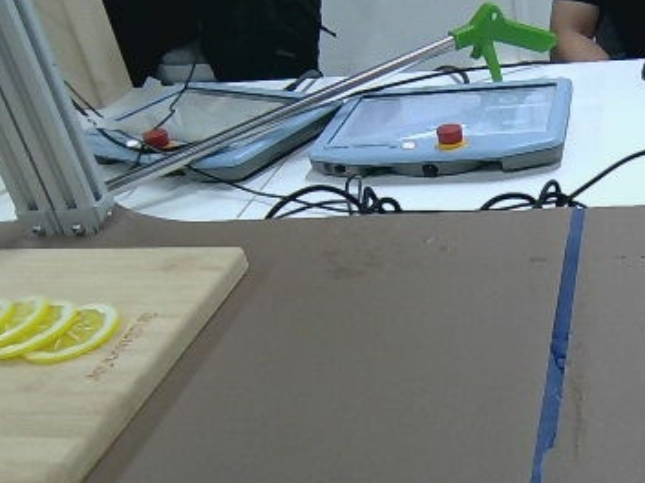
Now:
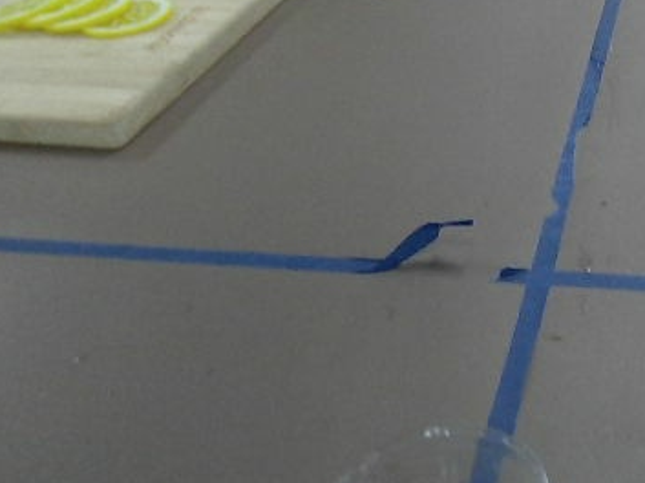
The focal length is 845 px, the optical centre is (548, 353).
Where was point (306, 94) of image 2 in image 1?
[257, 418]
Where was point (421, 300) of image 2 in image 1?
out of view
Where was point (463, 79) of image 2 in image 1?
[421, 388]
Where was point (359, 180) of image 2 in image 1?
out of view
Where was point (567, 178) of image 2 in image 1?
out of view
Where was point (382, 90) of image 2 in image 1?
[338, 408]
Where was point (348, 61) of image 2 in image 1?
[301, 368]
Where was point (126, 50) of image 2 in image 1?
[68, 380]
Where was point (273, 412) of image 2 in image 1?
out of view
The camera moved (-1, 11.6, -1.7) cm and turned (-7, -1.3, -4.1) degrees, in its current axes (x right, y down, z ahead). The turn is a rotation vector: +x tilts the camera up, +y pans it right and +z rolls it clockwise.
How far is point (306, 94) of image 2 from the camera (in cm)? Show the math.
In image 1: (257, 418)
Lens distortion: small
With the camera's turn undone = (257, 418) rotated by (7, 1.3, 4.1) degrees = (278, 294)
Parallax in y = 294 − 94 = 200 px
Pixels from centre = 294 − 353 = -59 px
Depth = (focal length × move down − pixels from centre × move ahead) ÷ parallax = (845 × 11.6 − (-59) × (-1.7)) ÷ 200 = (9802 − 100.3) ÷ 200 = 9701.7 ÷ 200 = 48.5 cm
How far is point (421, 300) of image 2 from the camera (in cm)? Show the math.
In image 1: out of view, so can't triangulate
Estimated depth ≈ 34.5 cm
